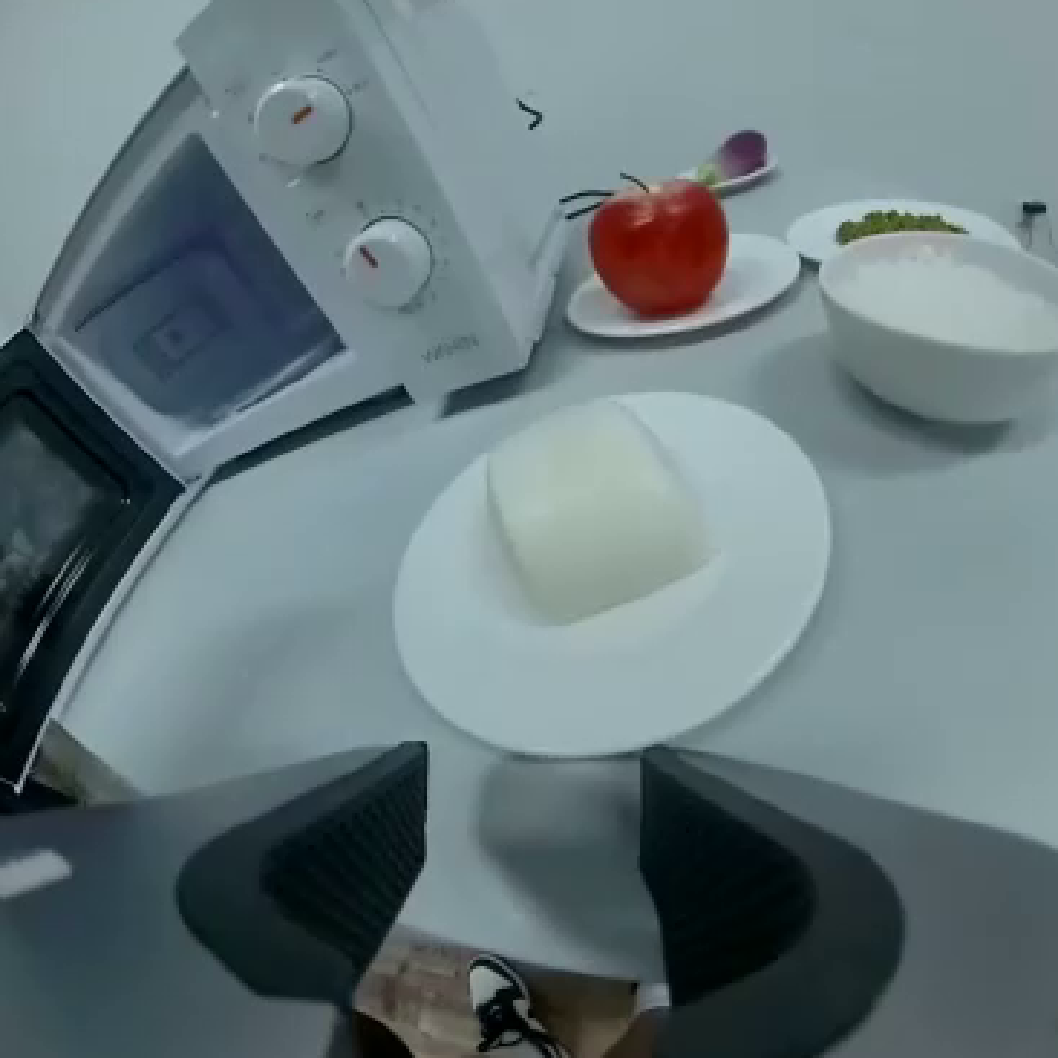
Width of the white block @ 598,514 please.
Around 55 millimetres.
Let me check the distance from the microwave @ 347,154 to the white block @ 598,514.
Around 194 millimetres.
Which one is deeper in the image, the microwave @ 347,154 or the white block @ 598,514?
The microwave.
